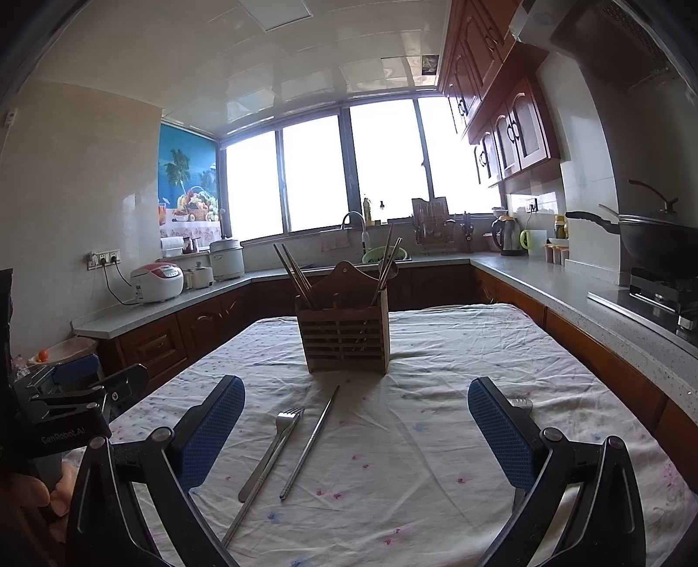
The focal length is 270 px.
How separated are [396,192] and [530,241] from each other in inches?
50.18

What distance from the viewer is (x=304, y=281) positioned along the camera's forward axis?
48.6cm

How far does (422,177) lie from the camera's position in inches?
81.83

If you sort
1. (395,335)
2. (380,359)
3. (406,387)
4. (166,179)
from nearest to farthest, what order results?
(406,387) → (380,359) → (395,335) → (166,179)

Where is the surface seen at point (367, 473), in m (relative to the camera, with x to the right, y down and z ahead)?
(0.013, 0.175, 0.229)

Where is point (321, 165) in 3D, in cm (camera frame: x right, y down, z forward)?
(-30.7, -122.0, 223.1)

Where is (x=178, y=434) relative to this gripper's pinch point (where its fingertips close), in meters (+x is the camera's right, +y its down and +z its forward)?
(-0.056, 0.005, -0.067)

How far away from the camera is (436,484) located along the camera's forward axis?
20.0 centimetres

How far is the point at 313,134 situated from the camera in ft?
7.125

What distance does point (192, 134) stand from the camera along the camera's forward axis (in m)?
1.834

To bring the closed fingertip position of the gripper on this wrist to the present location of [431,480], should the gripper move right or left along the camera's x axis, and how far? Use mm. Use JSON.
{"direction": "right", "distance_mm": 71}

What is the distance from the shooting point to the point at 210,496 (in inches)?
7.46

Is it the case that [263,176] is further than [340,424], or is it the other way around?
[263,176]

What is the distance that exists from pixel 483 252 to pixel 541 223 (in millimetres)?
490

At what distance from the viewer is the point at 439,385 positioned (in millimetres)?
373

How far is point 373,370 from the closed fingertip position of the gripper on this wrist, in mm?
325

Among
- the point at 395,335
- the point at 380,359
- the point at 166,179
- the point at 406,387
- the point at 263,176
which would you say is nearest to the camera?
the point at 406,387

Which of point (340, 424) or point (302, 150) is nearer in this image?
point (340, 424)

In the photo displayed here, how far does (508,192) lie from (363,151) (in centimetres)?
130.2

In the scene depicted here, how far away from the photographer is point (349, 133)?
209.4 cm

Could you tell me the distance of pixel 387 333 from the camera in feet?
1.488

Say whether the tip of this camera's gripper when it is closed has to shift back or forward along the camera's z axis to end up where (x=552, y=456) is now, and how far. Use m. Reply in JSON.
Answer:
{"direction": "back", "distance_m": 0.078}

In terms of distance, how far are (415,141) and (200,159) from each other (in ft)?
6.581

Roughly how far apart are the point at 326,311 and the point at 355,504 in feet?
0.978

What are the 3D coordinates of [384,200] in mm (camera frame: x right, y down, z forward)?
(249, -842, 2181)

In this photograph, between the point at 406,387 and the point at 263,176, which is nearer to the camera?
the point at 406,387

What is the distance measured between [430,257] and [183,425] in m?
1.672
